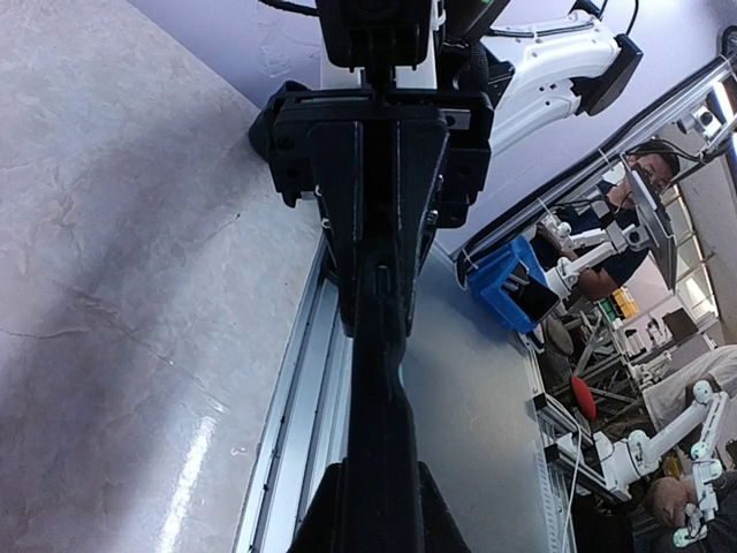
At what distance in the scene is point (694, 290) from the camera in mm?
3407

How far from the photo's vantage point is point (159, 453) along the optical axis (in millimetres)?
208

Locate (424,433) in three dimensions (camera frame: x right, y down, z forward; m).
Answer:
(0.058, 0.167, 0.411)

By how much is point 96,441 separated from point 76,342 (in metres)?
0.063

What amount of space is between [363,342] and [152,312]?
23.1 cm

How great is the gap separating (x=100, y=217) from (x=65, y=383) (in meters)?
0.137

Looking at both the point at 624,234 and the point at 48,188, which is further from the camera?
the point at 624,234

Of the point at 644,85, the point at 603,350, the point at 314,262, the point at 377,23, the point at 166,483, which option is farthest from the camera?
the point at 603,350

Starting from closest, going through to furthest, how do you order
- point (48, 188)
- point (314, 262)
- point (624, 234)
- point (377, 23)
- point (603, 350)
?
1. point (377, 23)
2. point (48, 188)
3. point (314, 262)
4. point (624, 234)
5. point (603, 350)

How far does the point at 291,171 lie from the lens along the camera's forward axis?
0.176 m

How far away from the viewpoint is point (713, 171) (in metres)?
3.015

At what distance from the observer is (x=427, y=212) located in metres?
0.141

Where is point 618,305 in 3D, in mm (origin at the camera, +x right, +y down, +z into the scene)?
(2360, 272, 3361)

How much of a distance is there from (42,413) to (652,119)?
2.818ft

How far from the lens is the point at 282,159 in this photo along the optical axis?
168 mm

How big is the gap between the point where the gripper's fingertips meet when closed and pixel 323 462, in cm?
22.4

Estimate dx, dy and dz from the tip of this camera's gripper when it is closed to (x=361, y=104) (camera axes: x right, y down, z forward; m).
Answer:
(-0.005, -0.121, 0.062)

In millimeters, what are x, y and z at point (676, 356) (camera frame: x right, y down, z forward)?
(2498, 647, 2620)

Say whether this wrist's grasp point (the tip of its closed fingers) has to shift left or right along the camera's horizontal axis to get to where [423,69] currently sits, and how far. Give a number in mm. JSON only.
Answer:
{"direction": "right", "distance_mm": 21}

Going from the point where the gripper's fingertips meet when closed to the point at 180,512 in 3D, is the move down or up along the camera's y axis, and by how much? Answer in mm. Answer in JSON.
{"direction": "down", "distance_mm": 88}

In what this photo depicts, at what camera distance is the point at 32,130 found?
0.240 m

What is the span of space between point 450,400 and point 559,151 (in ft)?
1.516

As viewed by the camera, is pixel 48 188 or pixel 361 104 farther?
pixel 48 188

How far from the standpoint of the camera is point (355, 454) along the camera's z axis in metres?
0.062

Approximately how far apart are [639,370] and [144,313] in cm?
347.0

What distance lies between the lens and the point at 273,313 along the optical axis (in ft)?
1.161
